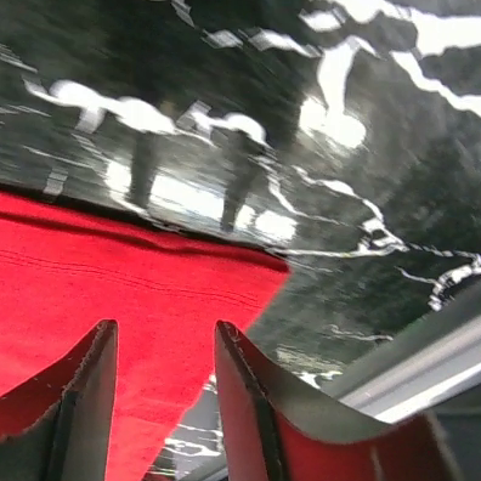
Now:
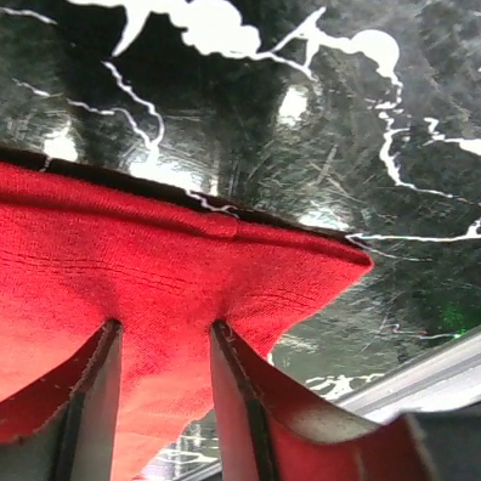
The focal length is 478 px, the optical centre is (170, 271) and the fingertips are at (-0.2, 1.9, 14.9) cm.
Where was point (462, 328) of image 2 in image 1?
[391, 331]
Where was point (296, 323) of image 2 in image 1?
[250, 321]
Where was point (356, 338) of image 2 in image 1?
[305, 337]
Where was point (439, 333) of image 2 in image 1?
[373, 335]
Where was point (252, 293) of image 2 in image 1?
[206, 293]
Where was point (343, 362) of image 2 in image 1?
[301, 359]
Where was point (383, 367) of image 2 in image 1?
[338, 365]
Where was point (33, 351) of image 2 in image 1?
[52, 338]
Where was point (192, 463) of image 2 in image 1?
[198, 456]
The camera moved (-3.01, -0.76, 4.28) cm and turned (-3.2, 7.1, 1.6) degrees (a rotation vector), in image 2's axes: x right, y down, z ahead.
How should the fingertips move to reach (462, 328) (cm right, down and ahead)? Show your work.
In image 1: (391, 331)
Lens distortion: small
With the camera's turn undone = (391, 331) rotated by (3.2, -7.1, -1.6) degrees = (323, 297)
Parallax in x = 323 − 462 = -139 px
Pixels from centre = 323 − 170 = 153 px
Depth = (focal length × move right − pixels from centre × move ahead) ÷ parallax = (478 × (-3.01) − 153 × 4.28) ÷ (-139) = (-1438.78 − 654.84) ÷ (-139) = -2093.62 ÷ (-139) = 15.1 cm
Right of the camera ≈ 9.4 cm
Down from the camera ≈ 1.8 cm
Offset = (right, down, depth) − fingertips = (9.4, 1.8, 15.1) − (-0.2, 1.9, 14.9) = (9.6, -0.1, 0.2) cm
Between the fingers? no
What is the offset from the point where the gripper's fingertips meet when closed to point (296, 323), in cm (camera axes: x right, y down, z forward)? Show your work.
In image 1: (250, 321)
Lens distortion: small
With the camera's turn undone = (250, 321) rotated by (3.2, -7.1, -1.6) degrees = (191, 292)
Parallax in x = 191 − 296 = -105 px
Pixels from centre = 191 − 170 = 21 px
Depth = (focal length × move right − pixels from centre × move ahead) ÷ parallax = (478 × (-3.01) − 21 × 4.28) ÷ (-105) = (-1438.78 − 89.88) ÷ (-105) = -1528.66 ÷ (-105) = 14.6 cm
Right of the camera = (x − centre x) × depth ÷ focal length = (296 − 170) × 14.6 ÷ 478 = 3.8 cm
Down from the camera = (y − centre y) × depth ÷ focal length = (323 − 271) × 14.6 ÷ 478 = 1.6 cm
Offset = (right, down, depth) − fingertips = (3.8, 1.6, 14.6) − (-0.2, 1.9, 14.9) = (4.0, -0.3, -0.3) cm
Between the fingers? maybe
